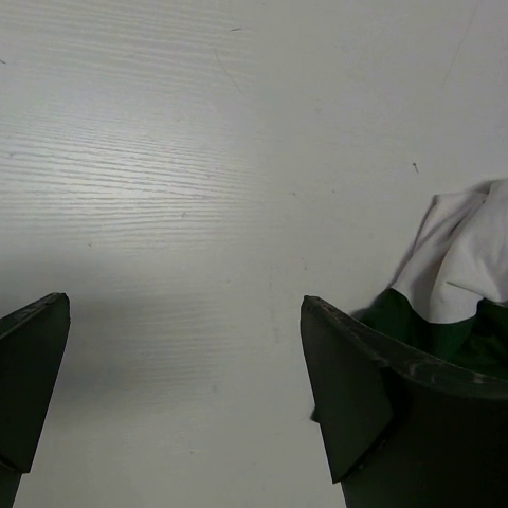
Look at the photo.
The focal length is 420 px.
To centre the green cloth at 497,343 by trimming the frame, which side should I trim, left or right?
left
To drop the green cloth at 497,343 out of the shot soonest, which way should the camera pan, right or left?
left
